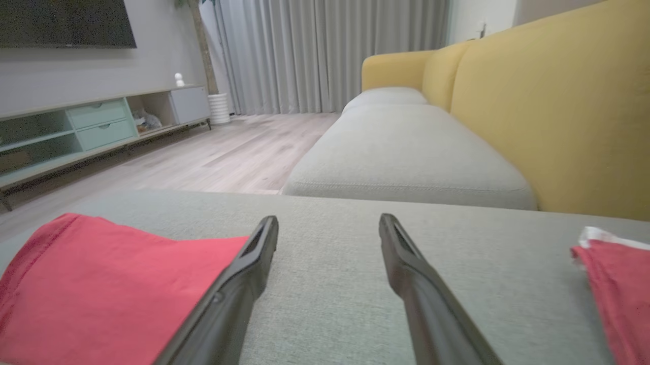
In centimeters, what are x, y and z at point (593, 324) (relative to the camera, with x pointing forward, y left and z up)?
(17.4, -19.8, -9.0)

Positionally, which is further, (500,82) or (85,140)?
(85,140)

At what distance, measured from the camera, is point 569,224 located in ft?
1.013

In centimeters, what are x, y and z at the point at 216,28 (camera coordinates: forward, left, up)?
(333.6, 148.2, 238.2)

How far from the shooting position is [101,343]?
0.158 metres

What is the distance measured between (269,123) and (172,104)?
104.0 centimetres

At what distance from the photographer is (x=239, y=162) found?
176.7 centimetres

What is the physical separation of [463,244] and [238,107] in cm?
410.4

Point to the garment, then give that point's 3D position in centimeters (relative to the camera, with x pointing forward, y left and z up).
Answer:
[101,283], at (19.1, 17.6, -6.4)

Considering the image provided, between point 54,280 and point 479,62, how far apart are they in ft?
4.201

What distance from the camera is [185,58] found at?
2843 millimetres

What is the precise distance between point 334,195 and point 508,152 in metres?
0.494

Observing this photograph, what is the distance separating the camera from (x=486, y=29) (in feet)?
5.433

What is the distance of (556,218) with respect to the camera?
12.97 inches

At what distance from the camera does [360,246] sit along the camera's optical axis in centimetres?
27.2

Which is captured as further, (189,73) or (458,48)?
(189,73)

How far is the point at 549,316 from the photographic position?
184 mm

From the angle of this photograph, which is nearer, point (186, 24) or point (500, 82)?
point (500, 82)
